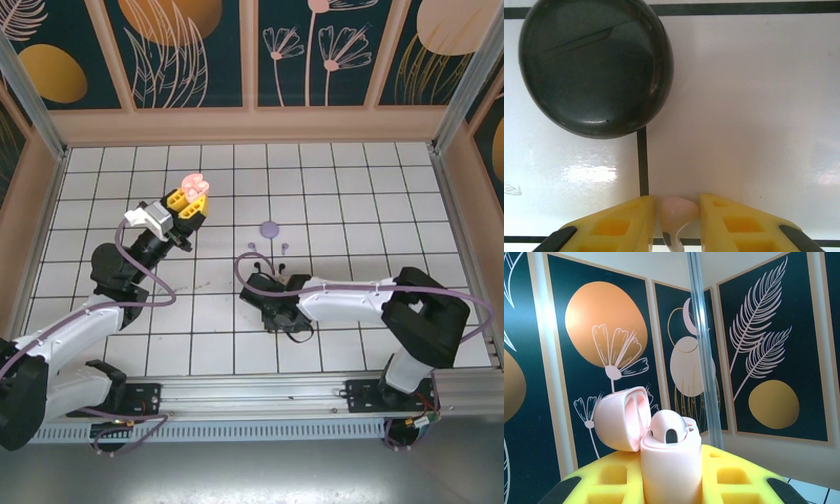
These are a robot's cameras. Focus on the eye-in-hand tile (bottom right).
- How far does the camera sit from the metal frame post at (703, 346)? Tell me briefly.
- Looks like 0.903 m.
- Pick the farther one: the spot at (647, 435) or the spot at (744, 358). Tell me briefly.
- The spot at (744, 358).
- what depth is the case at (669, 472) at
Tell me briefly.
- Somewhere near 0.061 m.
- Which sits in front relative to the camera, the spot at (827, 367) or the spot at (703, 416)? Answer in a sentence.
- The spot at (827, 367) is nearer the lens.
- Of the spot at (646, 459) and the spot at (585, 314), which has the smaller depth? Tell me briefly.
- The spot at (646, 459), by the look of it.
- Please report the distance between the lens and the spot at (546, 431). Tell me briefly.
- Somewhere near 0.486 m.
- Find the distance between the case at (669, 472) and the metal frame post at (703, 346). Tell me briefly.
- Estimated: 0.871 m.
